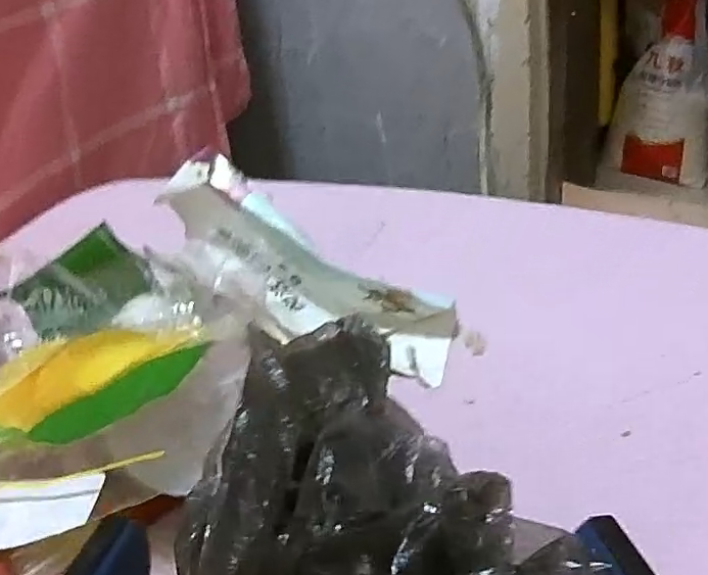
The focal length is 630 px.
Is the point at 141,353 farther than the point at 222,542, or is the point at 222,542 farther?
the point at 141,353

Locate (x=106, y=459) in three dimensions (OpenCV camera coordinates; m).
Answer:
(-0.048, 0.032, 0.111)

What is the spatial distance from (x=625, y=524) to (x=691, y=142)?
1374mm

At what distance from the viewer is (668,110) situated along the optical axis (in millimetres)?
1238

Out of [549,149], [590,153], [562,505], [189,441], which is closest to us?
[189,441]

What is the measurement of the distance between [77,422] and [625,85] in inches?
57.07

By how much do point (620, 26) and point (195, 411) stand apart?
147.4cm

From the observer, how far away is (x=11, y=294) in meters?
0.20

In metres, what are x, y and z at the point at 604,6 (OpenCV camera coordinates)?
(0.527, -0.611, 1.173)

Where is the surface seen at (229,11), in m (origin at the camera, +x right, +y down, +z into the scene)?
(-0.108, -0.245, 0.510)

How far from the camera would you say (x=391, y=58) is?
22.05 inches

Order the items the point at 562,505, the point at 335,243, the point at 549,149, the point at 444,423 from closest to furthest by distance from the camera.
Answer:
1. the point at 562,505
2. the point at 444,423
3. the point at 335,243
4. the point at 549,149

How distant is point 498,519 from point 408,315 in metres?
0.12

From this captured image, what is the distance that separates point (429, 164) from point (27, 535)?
21.86 inches

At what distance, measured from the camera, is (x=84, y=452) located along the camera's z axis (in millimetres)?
111

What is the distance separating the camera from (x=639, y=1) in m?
1.23

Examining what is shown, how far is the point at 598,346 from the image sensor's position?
7.73 inches

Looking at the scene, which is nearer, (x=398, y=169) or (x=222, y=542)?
(x=222, y=542)

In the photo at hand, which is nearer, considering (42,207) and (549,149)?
(42,207)

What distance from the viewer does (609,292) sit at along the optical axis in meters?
0.22

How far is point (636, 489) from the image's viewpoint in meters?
0.15

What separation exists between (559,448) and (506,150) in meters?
0.46

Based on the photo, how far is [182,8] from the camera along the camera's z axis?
1.491ft
